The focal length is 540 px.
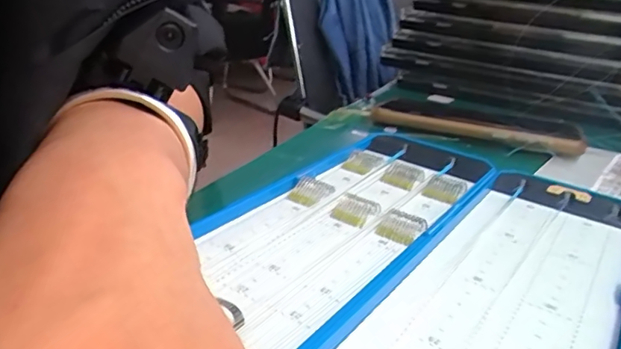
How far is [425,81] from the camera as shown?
22.58 inches

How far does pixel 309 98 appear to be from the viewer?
0.85 meters

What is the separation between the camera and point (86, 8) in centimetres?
20.4

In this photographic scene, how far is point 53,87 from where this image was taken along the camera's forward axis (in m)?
0.21

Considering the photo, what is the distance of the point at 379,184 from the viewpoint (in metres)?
0.32

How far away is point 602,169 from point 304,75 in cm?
55.2

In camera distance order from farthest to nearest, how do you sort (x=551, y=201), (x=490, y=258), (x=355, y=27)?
1. (x=355, y=27)
2. (x=551, y=201)
3. (x=490, y=258)

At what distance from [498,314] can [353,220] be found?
0.09 meters

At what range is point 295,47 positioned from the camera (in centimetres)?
85.6

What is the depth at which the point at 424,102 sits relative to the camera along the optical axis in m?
0.57

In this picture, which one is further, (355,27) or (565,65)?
(355,27)

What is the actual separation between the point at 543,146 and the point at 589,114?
0.17 m

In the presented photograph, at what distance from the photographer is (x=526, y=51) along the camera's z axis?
553 millimetres

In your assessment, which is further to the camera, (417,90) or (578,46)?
(417,90)

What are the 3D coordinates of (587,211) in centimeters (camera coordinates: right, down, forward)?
(15.7, 2.1, 29.9)

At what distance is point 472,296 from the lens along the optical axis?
0.22m

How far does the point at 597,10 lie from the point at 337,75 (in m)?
0.49

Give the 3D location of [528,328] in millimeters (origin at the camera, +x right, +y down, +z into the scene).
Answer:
(83, 59, 202)

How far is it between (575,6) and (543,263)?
1.123 feet

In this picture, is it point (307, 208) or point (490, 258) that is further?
point (307, 208)

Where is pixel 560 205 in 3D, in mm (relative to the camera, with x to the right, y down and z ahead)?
(145, 18, 306)

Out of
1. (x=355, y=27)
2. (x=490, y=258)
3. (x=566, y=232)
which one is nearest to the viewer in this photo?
(x=490, y=258)

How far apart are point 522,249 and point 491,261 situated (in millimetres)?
23
